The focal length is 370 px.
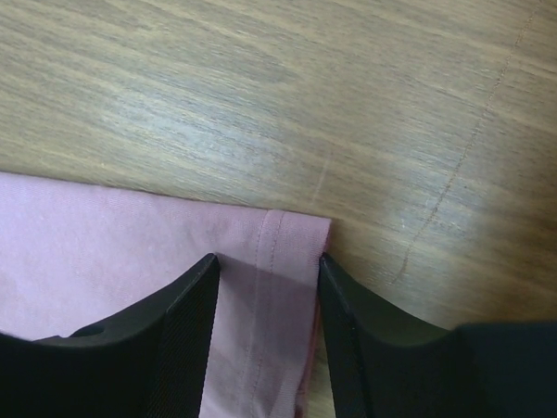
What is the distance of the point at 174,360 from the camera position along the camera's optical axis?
0.088 m

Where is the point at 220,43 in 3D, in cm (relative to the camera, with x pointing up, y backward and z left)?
(6.9, -15.1, 2.4)

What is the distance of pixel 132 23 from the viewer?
0.515 feet

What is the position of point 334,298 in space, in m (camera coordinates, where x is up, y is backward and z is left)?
(-0.026, -0.104, -0.016)

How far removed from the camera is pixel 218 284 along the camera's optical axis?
0.478 feet

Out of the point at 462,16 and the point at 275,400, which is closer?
the point at 462,16

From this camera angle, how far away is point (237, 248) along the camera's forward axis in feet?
0.501

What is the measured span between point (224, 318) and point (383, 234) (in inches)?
3.03

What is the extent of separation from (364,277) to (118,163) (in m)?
0.120

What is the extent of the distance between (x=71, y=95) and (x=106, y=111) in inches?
0.74

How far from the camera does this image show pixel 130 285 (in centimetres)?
16.9

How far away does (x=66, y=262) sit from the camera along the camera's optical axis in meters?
0.174

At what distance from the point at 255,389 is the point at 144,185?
0.337ft

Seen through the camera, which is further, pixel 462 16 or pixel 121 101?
pixel 121 101

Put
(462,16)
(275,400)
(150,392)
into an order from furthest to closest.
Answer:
1. (275,400)
2. (462,16)
3. (150,392)

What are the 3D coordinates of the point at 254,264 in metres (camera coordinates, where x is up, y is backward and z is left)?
(-0.023, -0.151, 0.010)

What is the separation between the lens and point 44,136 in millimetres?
170

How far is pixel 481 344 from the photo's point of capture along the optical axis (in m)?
0.033

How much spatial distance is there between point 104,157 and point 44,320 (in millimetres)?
88

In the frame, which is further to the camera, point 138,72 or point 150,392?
point 138,72

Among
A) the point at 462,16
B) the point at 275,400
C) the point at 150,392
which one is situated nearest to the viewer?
the point at 150,392

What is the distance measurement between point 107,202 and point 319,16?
0.122 meters

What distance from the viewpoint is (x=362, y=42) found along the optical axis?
0.465ft
